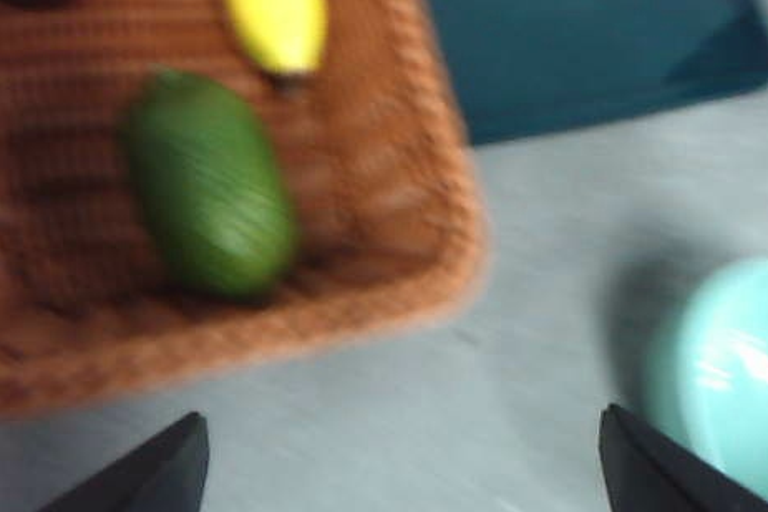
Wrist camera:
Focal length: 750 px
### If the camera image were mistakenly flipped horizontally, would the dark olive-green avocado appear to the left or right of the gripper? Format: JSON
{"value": "right"}

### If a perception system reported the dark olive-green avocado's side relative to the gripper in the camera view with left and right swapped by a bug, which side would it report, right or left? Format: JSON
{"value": "right"}

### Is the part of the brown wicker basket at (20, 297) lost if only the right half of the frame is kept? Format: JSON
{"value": "yes"}

